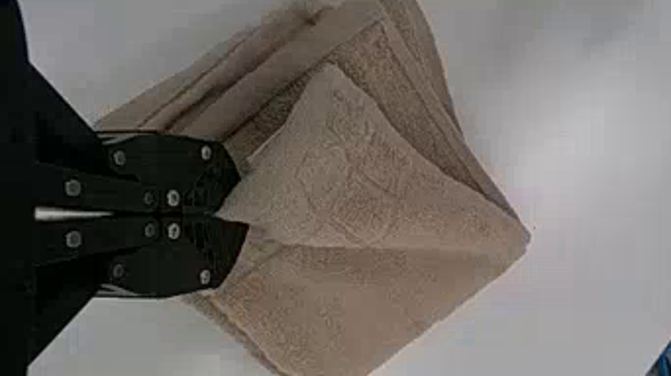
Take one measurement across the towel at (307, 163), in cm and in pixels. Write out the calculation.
Real size ≈ 21.1 cm
Edges: (242, 34), (401, 347)
Size in the image = sqrt((401 - 242)^2 + (347 - 34)^2) = 351 px
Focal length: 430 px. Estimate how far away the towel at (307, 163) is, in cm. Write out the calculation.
Depth = focal length * real size / size in the image = 430 * 21.1 / 351 = 25.8 cm
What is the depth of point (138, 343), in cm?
24.3
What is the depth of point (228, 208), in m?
0.188
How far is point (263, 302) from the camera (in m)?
0.248
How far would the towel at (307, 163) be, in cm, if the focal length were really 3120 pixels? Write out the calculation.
Depth = focal length * real size / size in the image = 3120 * 21.1 / 351 = 187.6 cm
